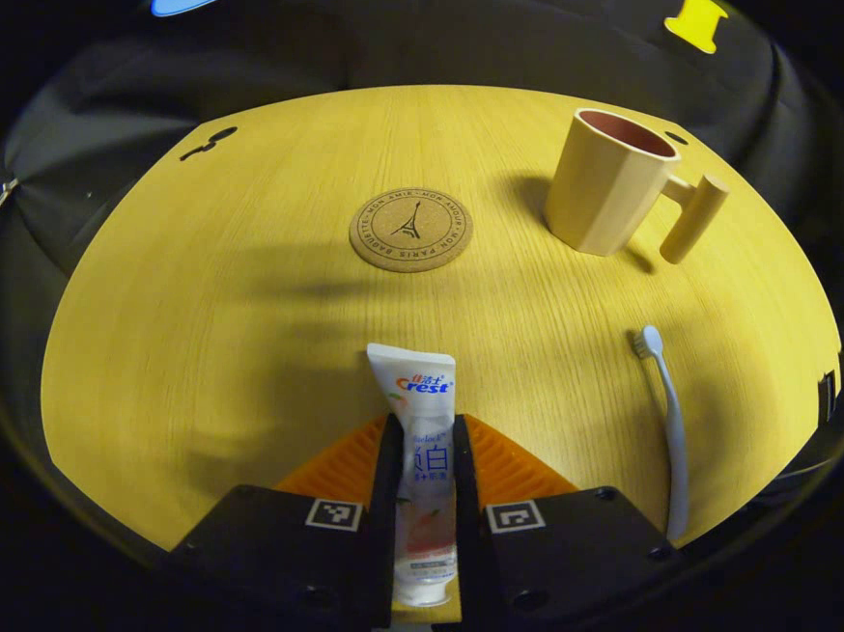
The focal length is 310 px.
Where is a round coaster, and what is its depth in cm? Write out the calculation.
Pixel: (411, 228)
Endpoints: (350, 230), (471, 230)
Span in pixels = 471 - 350 = 121 px
Physical span ≈ 9.3 cm
Depth = focal length * physical span / span in pixels = 310 * 9.3 / 121 = 23.8 cm
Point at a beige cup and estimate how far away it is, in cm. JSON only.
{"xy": [617, 157], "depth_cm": 14.2}
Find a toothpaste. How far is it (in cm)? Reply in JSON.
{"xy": [415, 374], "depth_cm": 12.7}
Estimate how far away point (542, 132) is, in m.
0.335
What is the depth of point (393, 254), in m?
0.213
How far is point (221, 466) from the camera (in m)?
0.126
